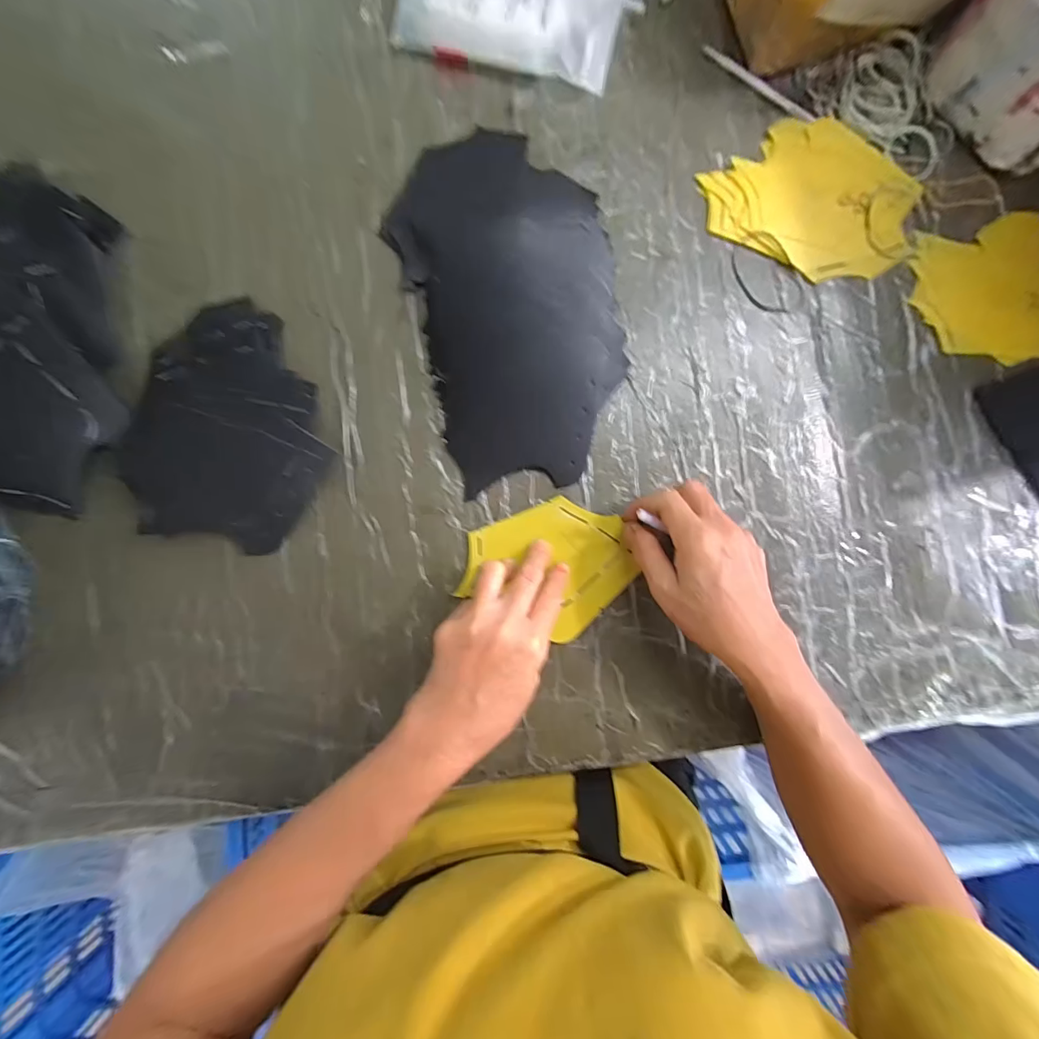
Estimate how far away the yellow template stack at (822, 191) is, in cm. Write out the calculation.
Edges: (697, 185), (921, 187)
True span: about 17.9 cm
Apparent span = sqrt((921 - 697)^2 + (187 - 185)^2) = 224 px
Focal length: about 440 px
Depth = focal length * true span / apparent span = 440 * 17.9 / 224 = 35.2 cm
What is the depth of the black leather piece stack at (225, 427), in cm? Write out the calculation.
Edges: (244, 297), (246, 555)
True span: about 19.7 cm
Apparent span = sqrt((246 - 244)^2 + (555 - 297)^2) = 258 px
Depth = focal length * true span / apparent span = 440 * 19.7 / 258 = 33.6 cm
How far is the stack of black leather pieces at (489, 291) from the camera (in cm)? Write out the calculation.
Edges: (463, 137), (573, 483)
True span: about 28.4 cm
Apparent span = sqrt((573 - 463)^2 + (483 - 137)^2) = 363 px
Depth = focal length * true span / apparent span = 440 * 28.4 / 363 = 34.4 cm
